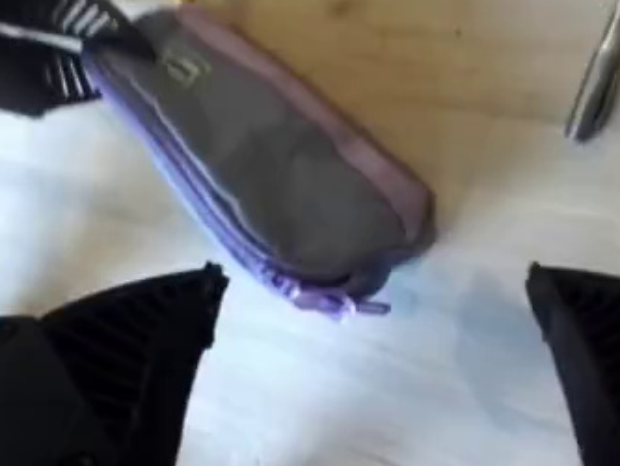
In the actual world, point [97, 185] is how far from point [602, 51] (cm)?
35
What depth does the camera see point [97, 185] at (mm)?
505
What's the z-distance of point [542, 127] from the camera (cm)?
33
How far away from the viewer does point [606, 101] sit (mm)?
319
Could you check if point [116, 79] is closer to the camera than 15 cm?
no
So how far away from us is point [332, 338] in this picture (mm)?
395
